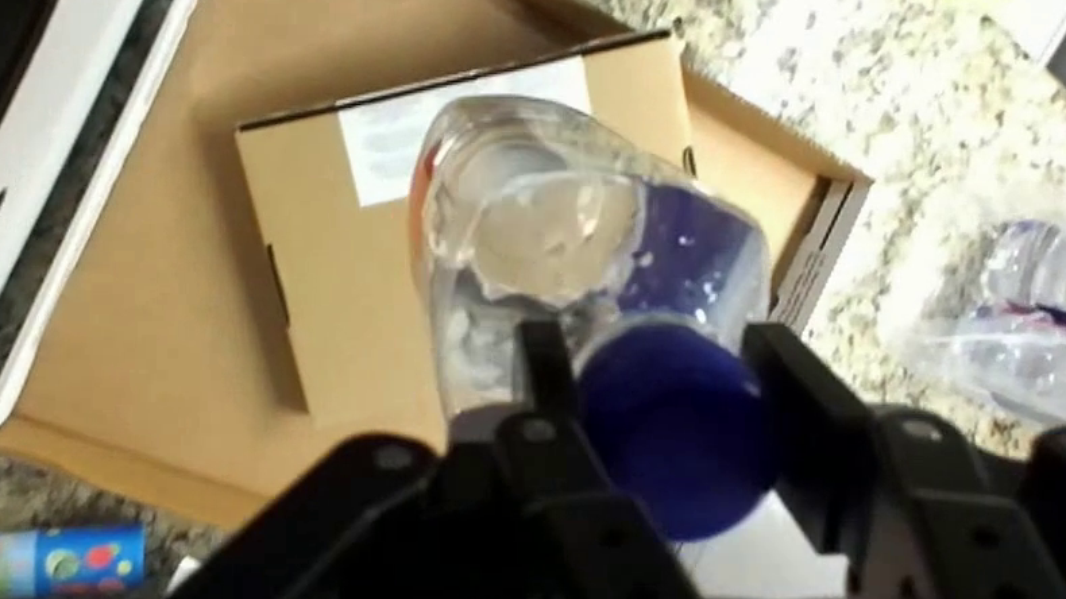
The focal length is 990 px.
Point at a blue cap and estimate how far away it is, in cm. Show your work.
Position in the image: (675, 420)
Endpoints: (625, 332), (738, 521)
Size in pixels = sqrt((738 - 625)^2 + (521 - 332)^2) = 220 px
Real size ≈ 3.5 cm
Distance from the camera = focal length * real size / size in pixels = 990 * 3.5 / 220 = 15.8 cm
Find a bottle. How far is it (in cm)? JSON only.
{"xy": [567, 231], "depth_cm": 19.8}
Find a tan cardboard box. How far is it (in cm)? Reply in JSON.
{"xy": [327, 157], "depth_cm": 49.9}
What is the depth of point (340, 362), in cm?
52.3
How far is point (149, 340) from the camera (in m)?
0.519
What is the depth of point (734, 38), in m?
0.596
